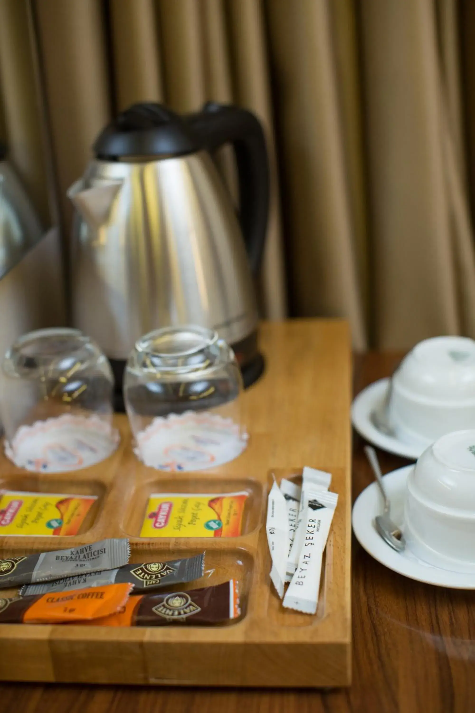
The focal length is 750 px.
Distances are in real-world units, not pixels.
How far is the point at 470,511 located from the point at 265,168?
480 mm

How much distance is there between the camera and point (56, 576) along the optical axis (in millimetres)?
543

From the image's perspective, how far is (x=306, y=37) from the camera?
35.0 inches

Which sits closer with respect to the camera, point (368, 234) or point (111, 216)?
point (111, 216)

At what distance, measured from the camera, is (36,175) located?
0.91 meters

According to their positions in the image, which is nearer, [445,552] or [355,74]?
[445,552]

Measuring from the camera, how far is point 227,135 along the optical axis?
0.80 meters

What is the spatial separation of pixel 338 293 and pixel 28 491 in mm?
496

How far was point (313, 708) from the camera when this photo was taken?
472 millimetres

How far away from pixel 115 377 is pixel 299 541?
0.31 metres

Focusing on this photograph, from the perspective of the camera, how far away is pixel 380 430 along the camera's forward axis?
2.49 ft

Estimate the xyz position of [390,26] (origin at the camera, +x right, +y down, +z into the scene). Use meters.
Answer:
(0.18, -0.39, 0.88)

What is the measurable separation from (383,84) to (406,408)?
1.41ft

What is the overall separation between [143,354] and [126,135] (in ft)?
0.71

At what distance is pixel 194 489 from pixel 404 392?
23 cm

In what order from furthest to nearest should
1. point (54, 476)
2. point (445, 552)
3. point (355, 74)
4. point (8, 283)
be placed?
point (355, 74) → point (8, 283) → point (54, 476) → point (445, 552)

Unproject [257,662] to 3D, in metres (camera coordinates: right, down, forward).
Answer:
(0.01, 0.20, 0.48)

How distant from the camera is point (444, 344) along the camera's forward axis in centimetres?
74

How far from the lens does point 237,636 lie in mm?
477

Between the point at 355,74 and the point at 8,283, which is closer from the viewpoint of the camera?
the point at 8,283

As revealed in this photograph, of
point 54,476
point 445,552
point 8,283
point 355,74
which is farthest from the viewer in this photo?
point 355,74

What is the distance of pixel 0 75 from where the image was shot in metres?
0.84

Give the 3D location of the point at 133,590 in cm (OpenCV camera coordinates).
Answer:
(-7, 17, 53)
